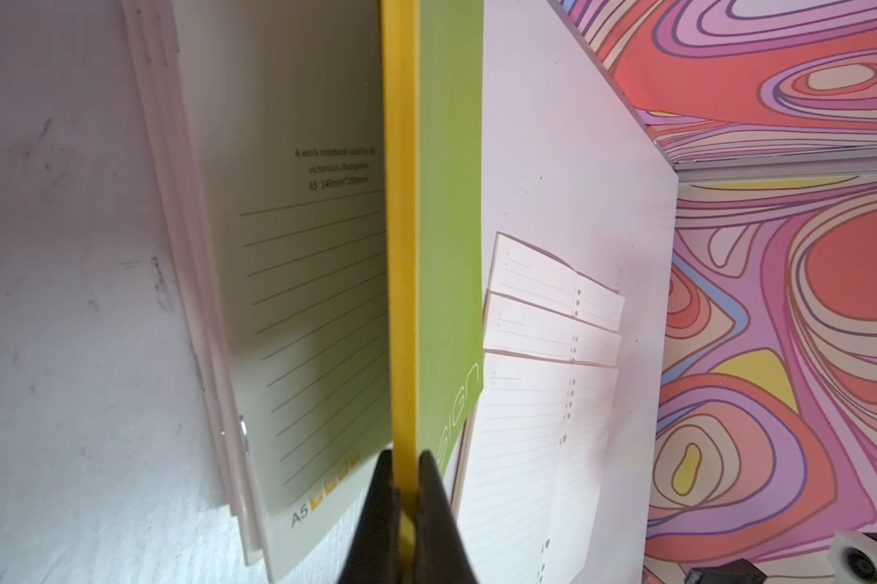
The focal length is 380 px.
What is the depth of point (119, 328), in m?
0.111
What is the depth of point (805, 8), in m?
0.331
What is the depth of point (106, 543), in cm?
11.2
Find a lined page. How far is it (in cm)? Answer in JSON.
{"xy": [530, 275], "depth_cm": 28.9}
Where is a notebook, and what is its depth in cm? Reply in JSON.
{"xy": [526, 496], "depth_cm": 31.0}
